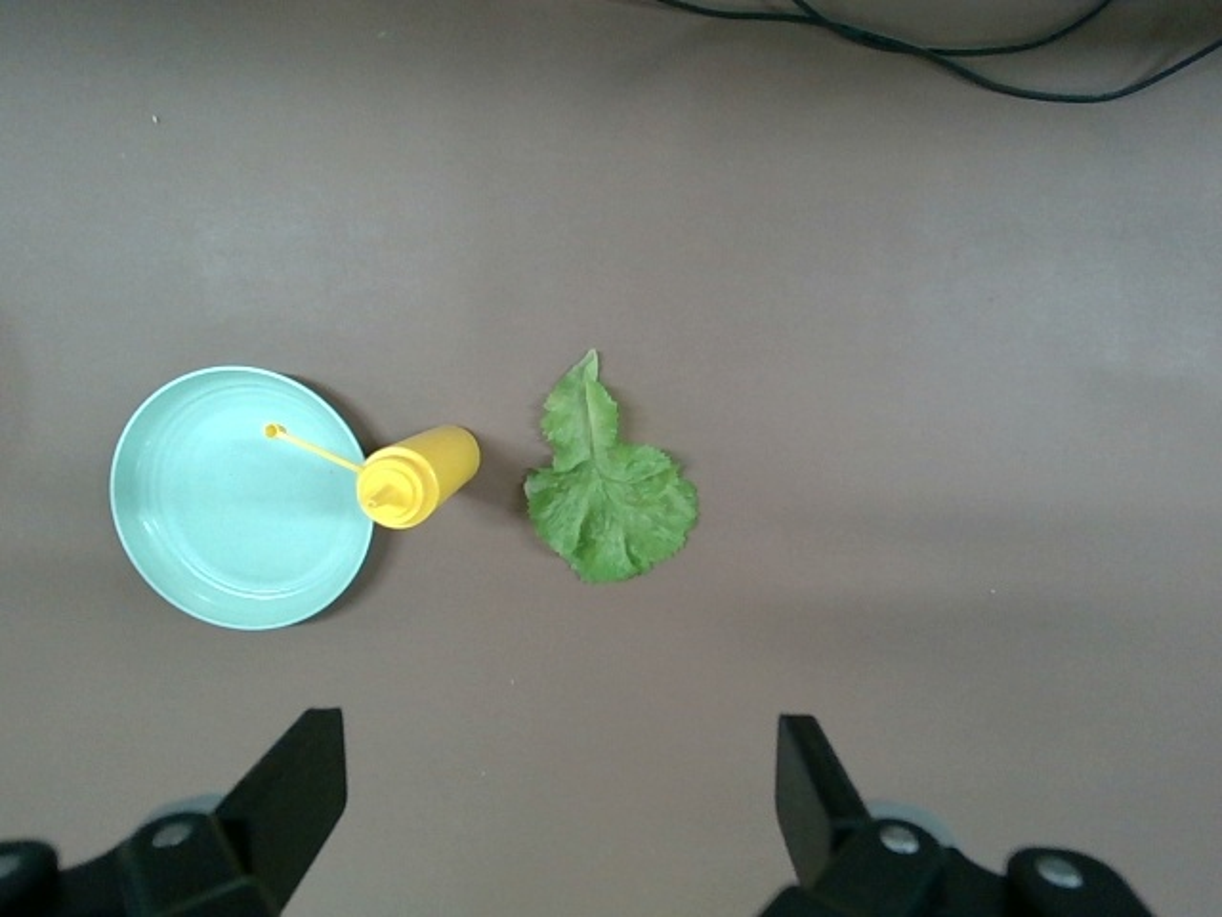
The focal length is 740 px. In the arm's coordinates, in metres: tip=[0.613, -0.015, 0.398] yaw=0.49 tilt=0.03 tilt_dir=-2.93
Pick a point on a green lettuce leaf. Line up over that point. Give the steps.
Green lettuce leaf: at (610, 490)
Where the gripper would land: (611, 485)
Error right in the picture ≈ -0.001 m
Error up in the picture ≈ -0.003 m
Picture right, in the arm's axes = (cos(yaw), sin(yaw)) = (cos(0.49), sin(0.49)) = (0.882, 0.471)
Picture up, in the arm's axes = (-sin(yaw), cos(yaw)) = (-0.471, 0.882)
Move = error right * picture right + error up * picture up = -0.001 * (0.882, 0.471) + (-0.003) * (-0.471, 0.882) = (0.001, -0.003) m
Target = tip + move = (0.613, -0.015) + (0.001, -0.003) = (0.614, -0.018) m
Length of the move = sqrt(0.001^2 + (-0.003)^2) = 0.003 m
Lined up to begin with (within 0.02 m)? 0.003 < 0.02, so yes
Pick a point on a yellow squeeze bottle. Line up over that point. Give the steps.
Yellow squeeze bottle: at (417, 478)
Where the gripper would land: (611, 485)
Error right in the picture ≈ -0.104 m
Error up in the picture ≈ 0.025 m
Picture right, in the arm's axes = (cos(yaw), sin(yaw)) = (cos(0.49), sin(0.49)) = (0.882, 0.471)
Picture up, in the arm's axes = (-sin(yaw), cos(yaw)) = (-0.471, 0.882)
Move = error right * picture right + error up * picture up = -0.104 * (0.882, 0.471) + 0.025 * (-0.471, 0.882) = (-0.104, -0.027) m
Target = tip + move = (0.613, -0.015) + (-0.104, -0.027) = (0.509, -0.042) m
Length of the move = sqrt((-0.104)^2 + (-0.027)^2) = 0.107 m
Lined up to begin with (within 0.02 m)? 0.107 >= 0.02, so no
